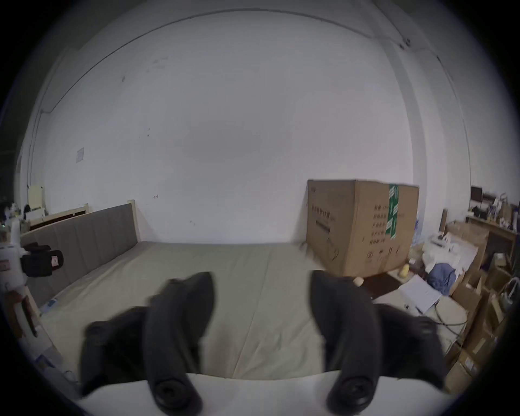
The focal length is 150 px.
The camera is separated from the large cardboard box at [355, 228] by 58 cm.
